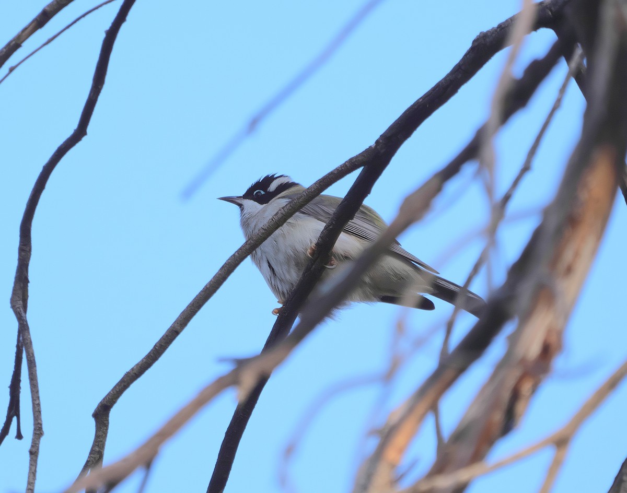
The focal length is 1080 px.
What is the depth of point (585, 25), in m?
0.386
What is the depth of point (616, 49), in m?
0.377
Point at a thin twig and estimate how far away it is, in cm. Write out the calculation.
Pixel: (196, 308)
Edges: (78, 476), (354, 157)
Span in the image = sqrt((354 - 78)^2 + (476 - 157)^2) = 422 px
Real span: about 21.3 cm
Distance from the camera = focal length * real span / span in the image = 1080 * 21.3 / 422 = 54.5 cm
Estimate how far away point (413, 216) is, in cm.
38.5
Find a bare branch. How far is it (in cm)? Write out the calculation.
Pixel: (508, 195)
Edges: (440, 358), (580, 50)
Span in the image = sqrt((580 - 440)^2 + (358 - 50)^2) = 338 px
Real span: about 13.1 cm
Distance from the camera = focal length * real span / span in the image = 1080 * 13.1 / 338 = 41.9 cm
